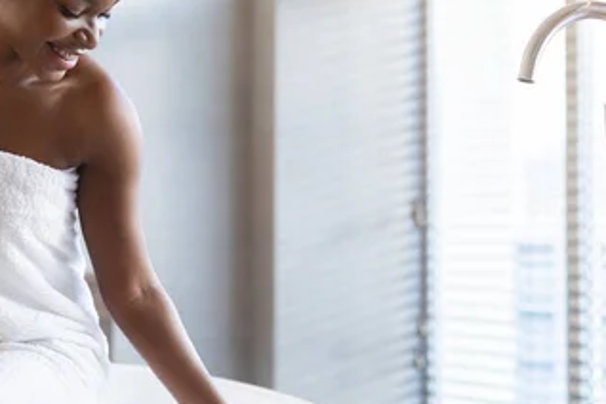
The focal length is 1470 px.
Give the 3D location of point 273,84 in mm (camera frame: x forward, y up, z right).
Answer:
(3846, 306, -77)

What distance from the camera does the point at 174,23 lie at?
3.89 m

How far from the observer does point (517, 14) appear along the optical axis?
360cm

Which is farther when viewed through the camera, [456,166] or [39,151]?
[456,166]

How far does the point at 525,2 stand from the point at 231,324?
3.75ft

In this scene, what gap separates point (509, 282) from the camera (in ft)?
11.8

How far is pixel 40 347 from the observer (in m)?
2.06

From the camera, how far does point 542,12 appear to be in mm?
3533

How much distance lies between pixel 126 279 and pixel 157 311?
64 millimetres

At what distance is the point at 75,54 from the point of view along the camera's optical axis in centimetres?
197

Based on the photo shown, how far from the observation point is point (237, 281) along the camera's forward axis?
3952 millimetres

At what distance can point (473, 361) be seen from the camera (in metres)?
3.77

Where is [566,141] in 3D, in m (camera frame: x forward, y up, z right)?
(3.42, 0.14, 0.60)

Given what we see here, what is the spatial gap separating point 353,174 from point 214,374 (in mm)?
645

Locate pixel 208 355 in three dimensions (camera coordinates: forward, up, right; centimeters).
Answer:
(389, -41, -25)

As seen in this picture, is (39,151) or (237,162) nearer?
(39,151)

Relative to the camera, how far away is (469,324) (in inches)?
149

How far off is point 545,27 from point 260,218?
1.88 m

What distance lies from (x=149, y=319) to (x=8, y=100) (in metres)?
0.37

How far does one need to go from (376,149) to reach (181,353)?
192 cm
